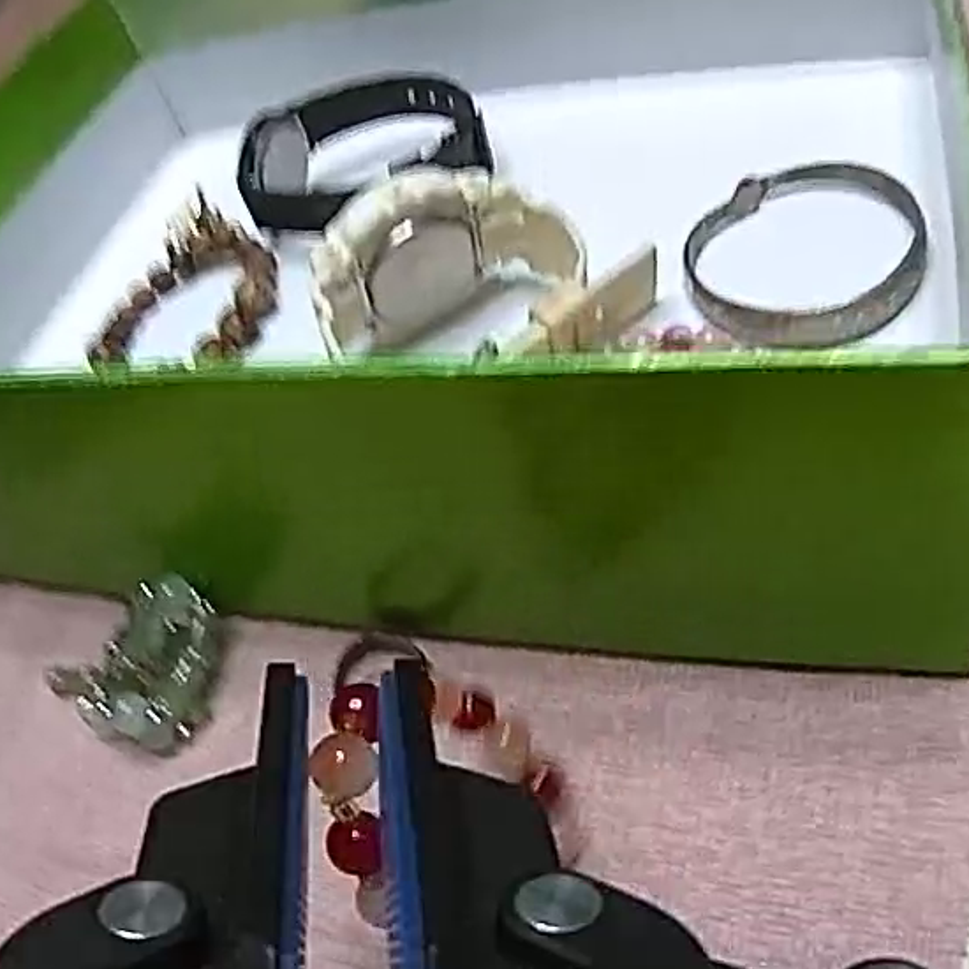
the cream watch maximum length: 59 mm.
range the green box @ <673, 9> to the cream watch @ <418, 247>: 124 mm.
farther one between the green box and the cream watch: The green box.
